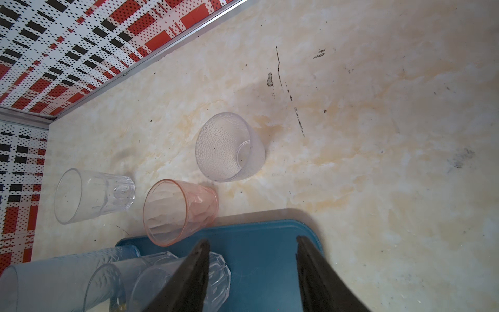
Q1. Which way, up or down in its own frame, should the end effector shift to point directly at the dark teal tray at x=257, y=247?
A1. Down.

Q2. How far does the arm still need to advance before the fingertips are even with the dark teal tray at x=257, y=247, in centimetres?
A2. Approx. 9.6 centimetres.

